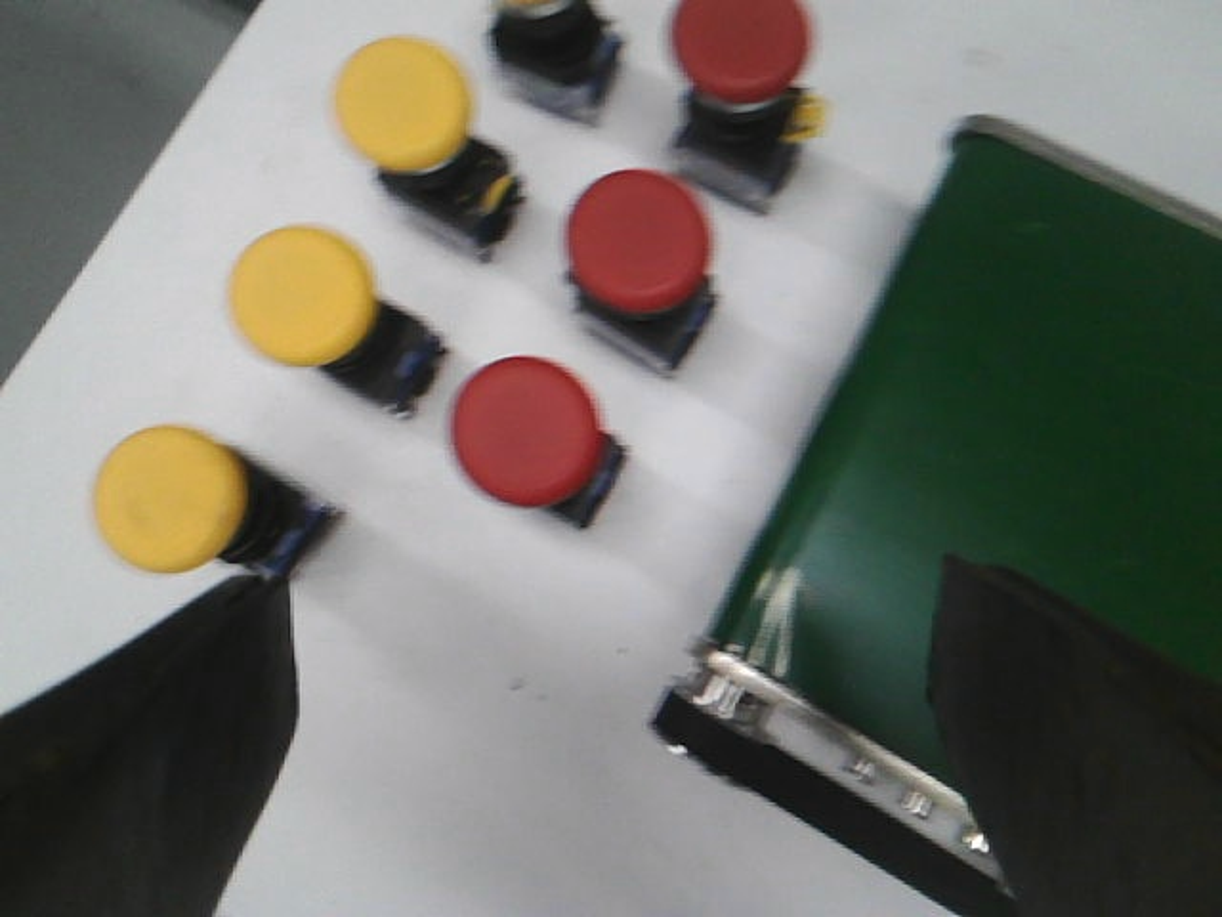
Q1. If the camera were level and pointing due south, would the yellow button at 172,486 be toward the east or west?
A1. east

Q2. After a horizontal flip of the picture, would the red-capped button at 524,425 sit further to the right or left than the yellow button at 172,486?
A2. left

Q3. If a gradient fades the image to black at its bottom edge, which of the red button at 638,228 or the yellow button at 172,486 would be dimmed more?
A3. the yellow button

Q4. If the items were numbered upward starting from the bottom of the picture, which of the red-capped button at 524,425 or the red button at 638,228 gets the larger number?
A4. the red button

